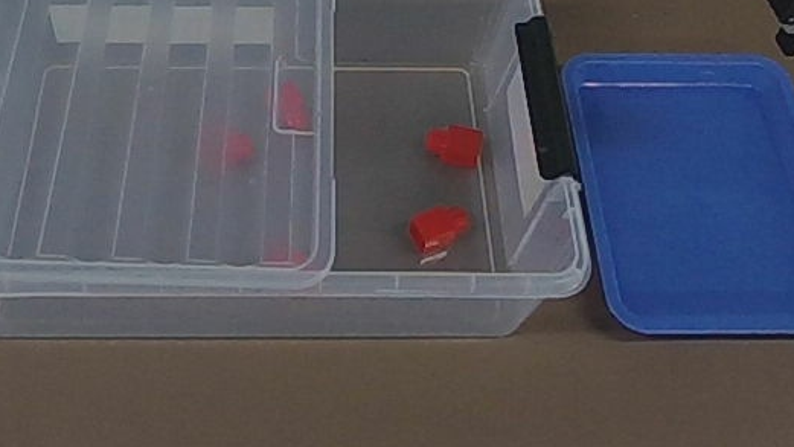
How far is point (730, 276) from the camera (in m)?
0.951
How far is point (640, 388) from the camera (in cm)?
88.8
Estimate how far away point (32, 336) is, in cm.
90.5
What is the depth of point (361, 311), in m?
0.922
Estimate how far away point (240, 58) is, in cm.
87.8
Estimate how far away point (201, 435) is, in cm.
85.7
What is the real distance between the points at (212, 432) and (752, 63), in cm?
72.3
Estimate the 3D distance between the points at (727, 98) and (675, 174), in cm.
13.2
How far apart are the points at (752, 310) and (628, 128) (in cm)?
22.9
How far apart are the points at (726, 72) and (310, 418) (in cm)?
61.8
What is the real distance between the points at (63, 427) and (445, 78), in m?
0.559
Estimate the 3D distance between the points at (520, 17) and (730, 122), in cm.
30.0
